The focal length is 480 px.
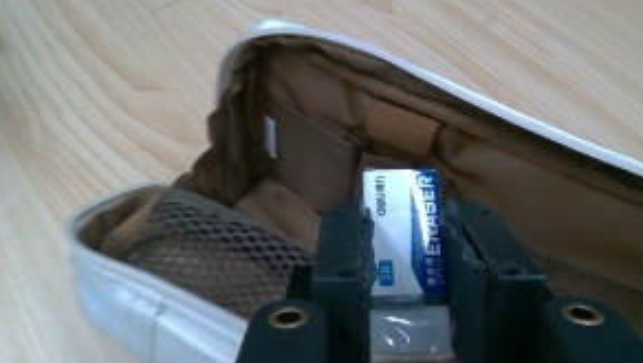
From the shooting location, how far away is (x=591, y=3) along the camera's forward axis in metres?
0.338

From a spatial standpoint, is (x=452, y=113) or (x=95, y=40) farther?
(x=95, y=40)

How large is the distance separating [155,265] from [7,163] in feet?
0.498

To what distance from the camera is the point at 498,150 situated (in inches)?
6.10

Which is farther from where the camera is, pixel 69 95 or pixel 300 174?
pixel 69 95

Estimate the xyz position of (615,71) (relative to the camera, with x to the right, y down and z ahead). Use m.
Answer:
(0.192, -0.072, 0.299)

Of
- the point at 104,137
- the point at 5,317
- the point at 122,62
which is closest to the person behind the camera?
the point at 5,317

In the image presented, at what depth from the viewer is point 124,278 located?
0.137m

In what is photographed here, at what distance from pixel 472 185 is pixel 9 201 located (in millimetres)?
226

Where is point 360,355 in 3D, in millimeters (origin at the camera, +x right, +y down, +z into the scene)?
(6, 27, 73)

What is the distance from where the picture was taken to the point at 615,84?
0.959 ft

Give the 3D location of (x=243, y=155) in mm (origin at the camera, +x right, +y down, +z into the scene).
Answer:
(-34, -12, 220)

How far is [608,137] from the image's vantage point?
10.59 inches

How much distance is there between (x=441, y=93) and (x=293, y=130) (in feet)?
0.241

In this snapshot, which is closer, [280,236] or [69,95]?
[280,236]

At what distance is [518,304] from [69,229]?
0.445ft

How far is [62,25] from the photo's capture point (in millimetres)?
329

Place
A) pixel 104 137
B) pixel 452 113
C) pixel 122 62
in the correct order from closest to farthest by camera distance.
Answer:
pixel 452 113 → pixel 104 137 → pixel 122 62

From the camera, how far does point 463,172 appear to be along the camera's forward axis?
0.169 metres

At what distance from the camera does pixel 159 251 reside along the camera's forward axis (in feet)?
0.553

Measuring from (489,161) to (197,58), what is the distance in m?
0.213

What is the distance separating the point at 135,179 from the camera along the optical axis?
25.8 centimetres
